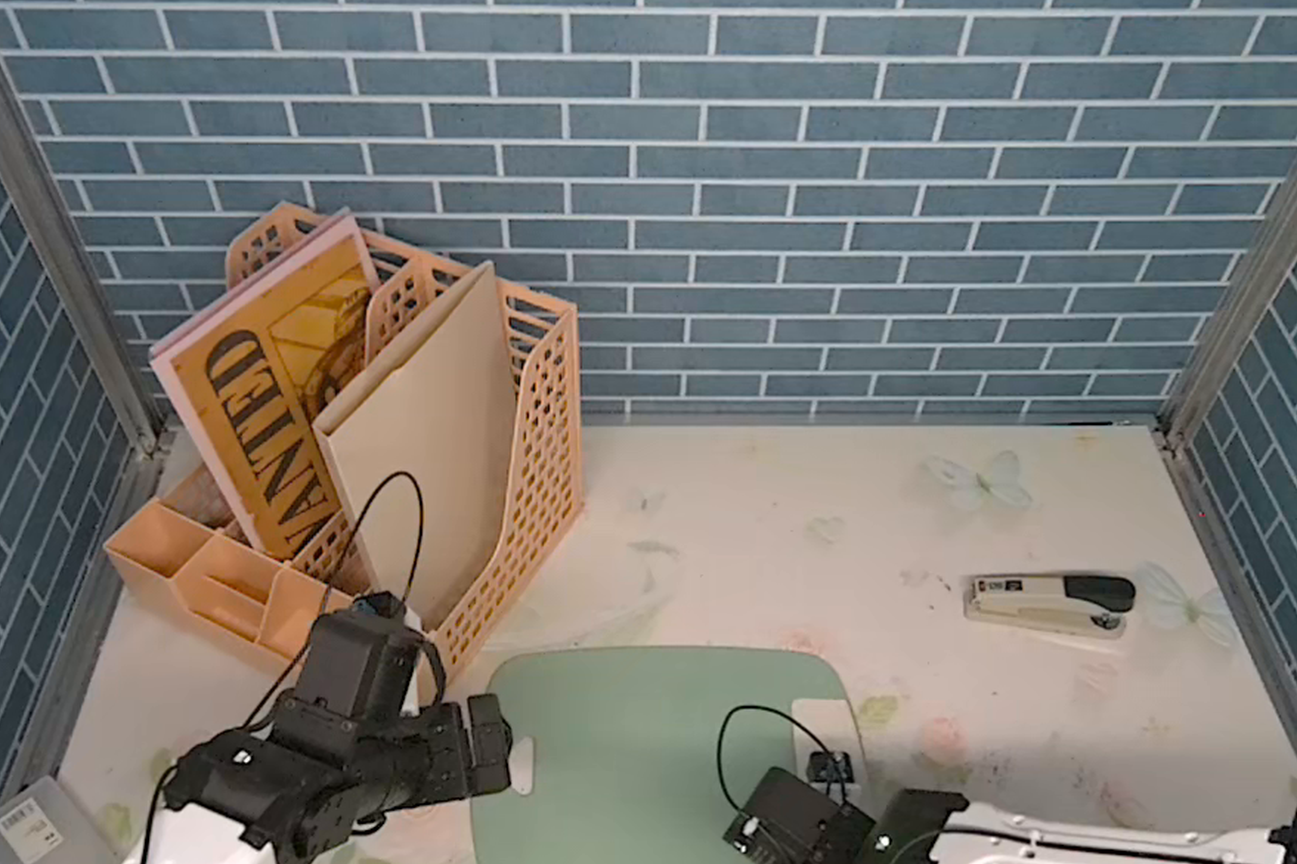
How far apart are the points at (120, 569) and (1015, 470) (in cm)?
93.0
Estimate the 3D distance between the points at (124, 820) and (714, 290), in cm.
74.6
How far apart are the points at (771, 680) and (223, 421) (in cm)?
54.3
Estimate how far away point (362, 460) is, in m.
0.81
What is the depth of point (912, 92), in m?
0.97
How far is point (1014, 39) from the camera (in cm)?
93.1
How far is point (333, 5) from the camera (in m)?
0.91
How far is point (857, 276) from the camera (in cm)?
112.1
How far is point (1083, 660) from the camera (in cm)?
104.4
